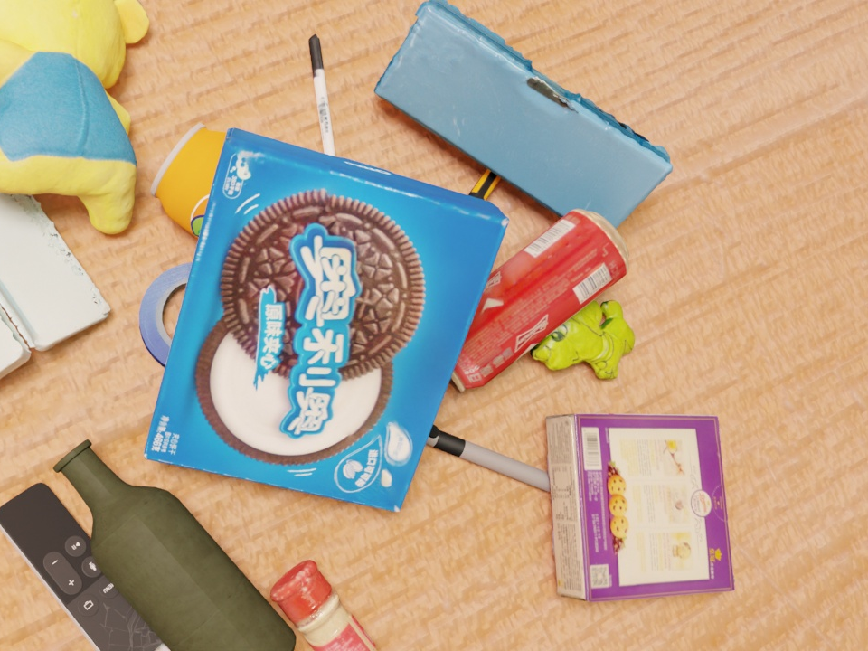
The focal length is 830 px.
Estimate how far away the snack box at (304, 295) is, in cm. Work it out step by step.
Opposite edges: (367, 164), (278, 487)
Actual size parallel to the image plane ≈ 23.7 cm
Apparent size = sqrt((367 - 278)^2 + (487 - 164)^2) = 335 px
Depth = focal length * actual size / apparent size = 830 * 23.7 / 335 = 58.7 cm
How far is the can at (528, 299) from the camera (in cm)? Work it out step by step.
Opposite edges: (451, 376), (624, 241)
Actual size parallel to the image plane ≈ 17.4 cm
Apparent size = sqrt((624 - 451)^2 + (376 - 241)^2) = 219 px
Depth = focal length * actual size / apparent size = 830 * 17.4 / 219 = 65.9 cm
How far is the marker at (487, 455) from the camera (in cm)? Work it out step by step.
Opposite edges: (429, 435), (549, 484)
Actual size parallel to the image plane ≈ 10.5 cm
Apparent size = sqrt((549 - 429)^2 + (484 - 435)^2) = 130 px
Depth = focal length * actual size / apparent size = 830 * 10.5 / 130 = 67.0 cm
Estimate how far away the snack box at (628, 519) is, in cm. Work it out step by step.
Opposite edges: (550, 507), (726, 507)
Actual size parallel to the image plane ≈ 14.2 cm
Apparent size = 726 - 550 = 176 px
Depth = focal length * actual size / apparent size = 830 * 14.2 / 176 = 67.0 cm
